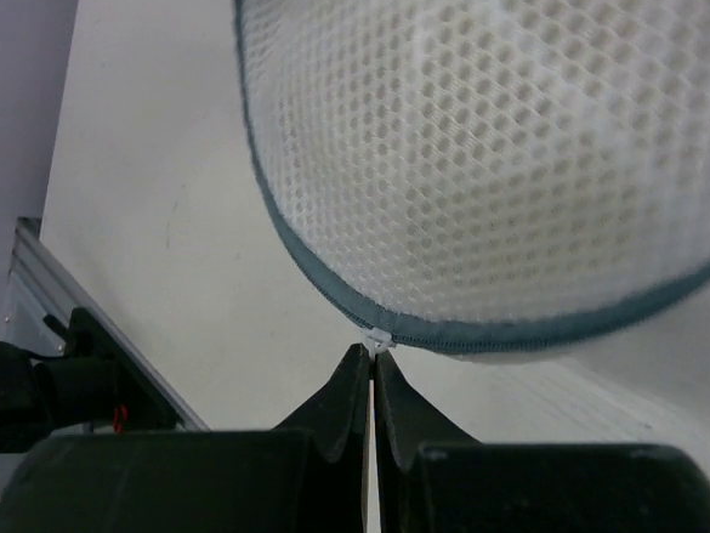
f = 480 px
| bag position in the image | (499, 142) |
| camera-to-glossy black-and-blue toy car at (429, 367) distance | no glossy black-and-blue toy car in view |
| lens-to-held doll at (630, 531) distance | not in view |
